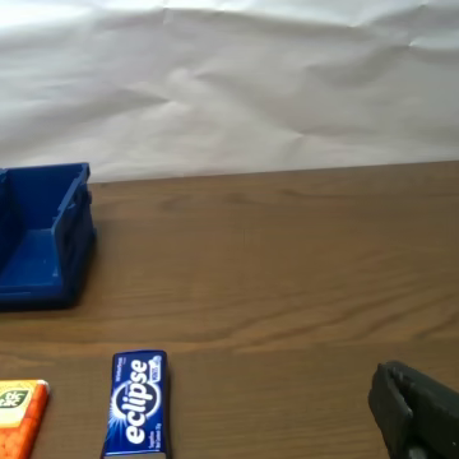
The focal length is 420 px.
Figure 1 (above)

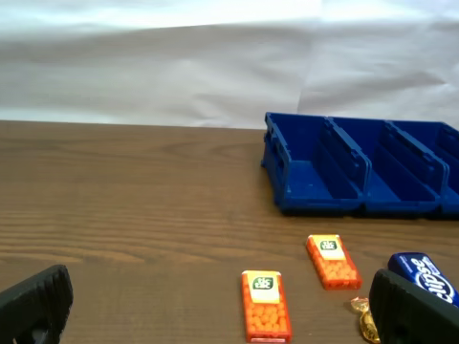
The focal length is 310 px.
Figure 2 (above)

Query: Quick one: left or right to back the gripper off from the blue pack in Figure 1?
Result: right
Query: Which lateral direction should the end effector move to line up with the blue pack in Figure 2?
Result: right
